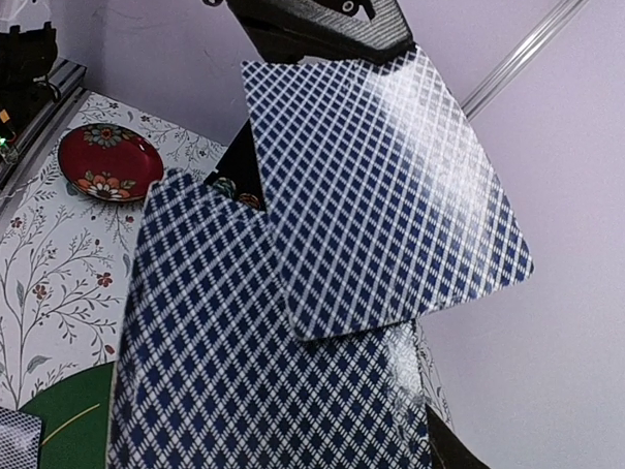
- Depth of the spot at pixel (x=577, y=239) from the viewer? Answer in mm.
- It's roughly 455 millimetres from the lens.
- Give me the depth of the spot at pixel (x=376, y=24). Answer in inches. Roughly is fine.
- The spot at pixel (x=376, y=24) sits about 4 inches away.
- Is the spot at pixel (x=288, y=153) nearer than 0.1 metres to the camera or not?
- yes
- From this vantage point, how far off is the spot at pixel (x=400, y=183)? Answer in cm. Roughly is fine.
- The spot at pixel (x=400, y=183) sits about 8 centimetres away.
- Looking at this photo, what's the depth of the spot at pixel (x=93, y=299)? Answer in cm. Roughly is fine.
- Approximately 32 centimetres.
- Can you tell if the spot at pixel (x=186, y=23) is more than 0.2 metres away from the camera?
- yes
